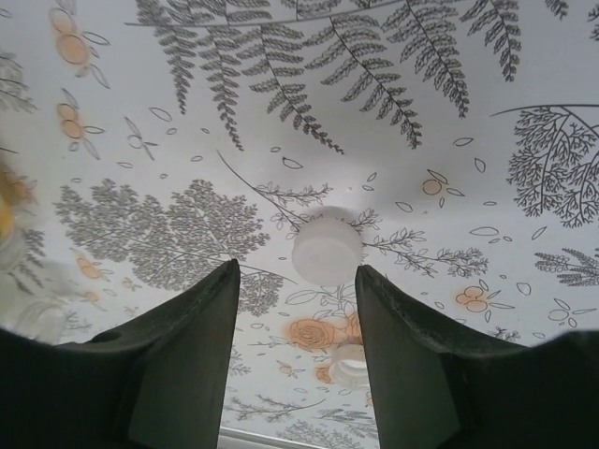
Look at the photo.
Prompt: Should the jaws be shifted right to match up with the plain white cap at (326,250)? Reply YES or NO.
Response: YES

